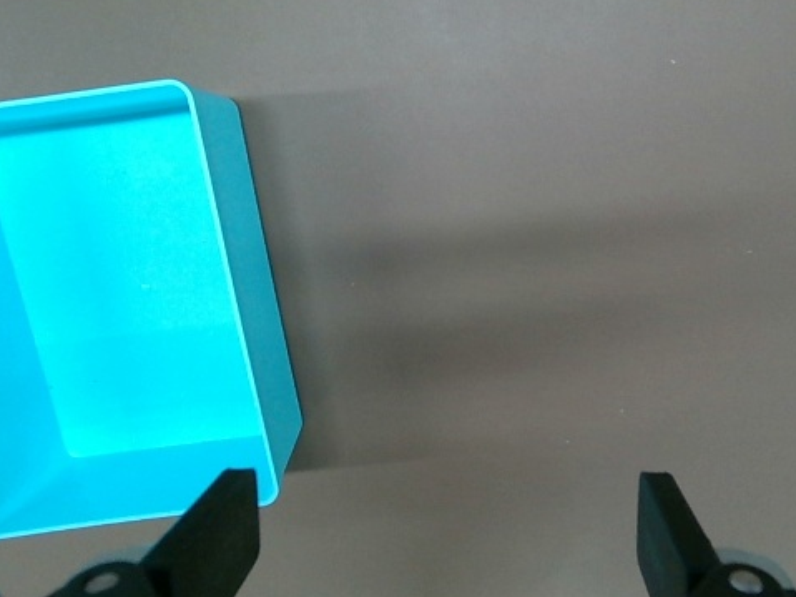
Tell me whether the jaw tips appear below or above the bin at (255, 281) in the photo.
The jaw tips appear below the bin at (255, 281) in the photo.
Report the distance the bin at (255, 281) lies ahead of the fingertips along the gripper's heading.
Approximately 348 mm.
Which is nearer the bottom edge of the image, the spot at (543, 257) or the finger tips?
The finger tips are nearer the bottom of the image than the spot at (543, 257).
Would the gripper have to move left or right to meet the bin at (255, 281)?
Left, I think.
